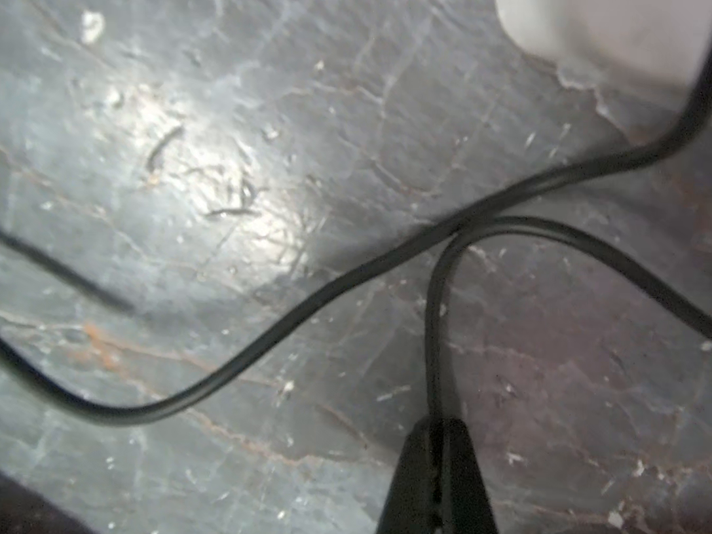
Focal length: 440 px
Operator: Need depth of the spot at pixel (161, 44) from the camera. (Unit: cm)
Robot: Depth: 7.2 cm.
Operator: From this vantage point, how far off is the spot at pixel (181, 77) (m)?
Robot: Approximately 0.074 m.
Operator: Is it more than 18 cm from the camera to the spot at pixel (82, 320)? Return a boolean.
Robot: False
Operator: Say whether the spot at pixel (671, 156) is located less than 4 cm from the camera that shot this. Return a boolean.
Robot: False
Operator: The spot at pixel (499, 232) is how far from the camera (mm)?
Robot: 76 mm.
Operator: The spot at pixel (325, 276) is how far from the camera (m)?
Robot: The spot at pixel (325, 276) sits about 0.086 m away.
